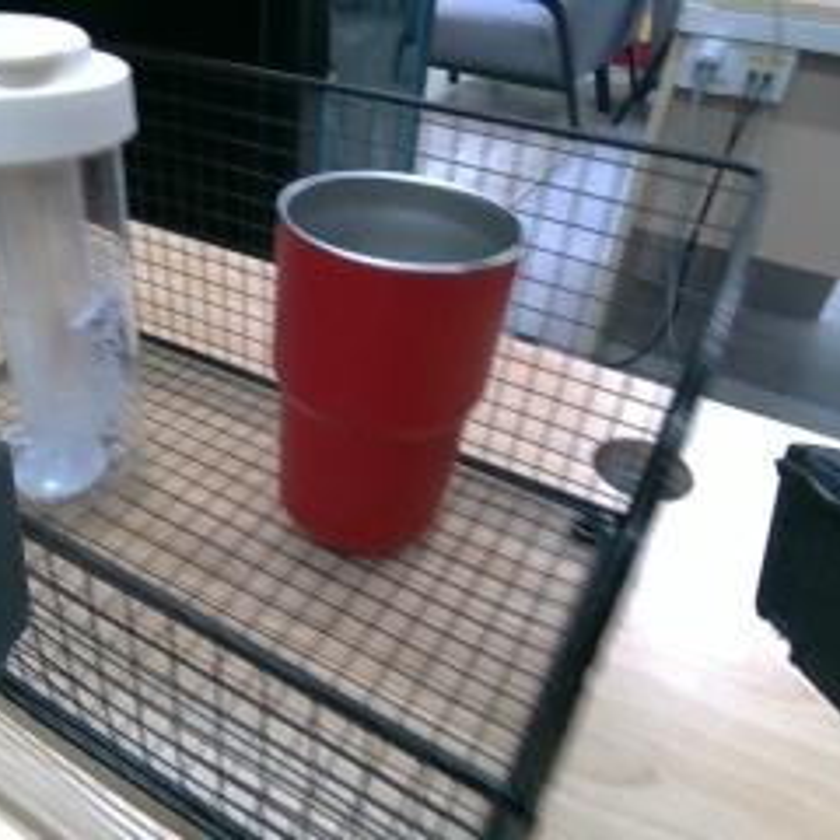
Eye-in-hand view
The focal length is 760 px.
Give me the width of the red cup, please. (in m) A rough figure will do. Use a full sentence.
In reality, the red cup is 0.07 m wide.
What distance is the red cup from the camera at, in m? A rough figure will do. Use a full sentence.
Looking through the camera, the red cup is about 0.23 m away.
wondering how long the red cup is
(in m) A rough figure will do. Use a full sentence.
The physical length of the red cup comes to roughly 0.15 m.
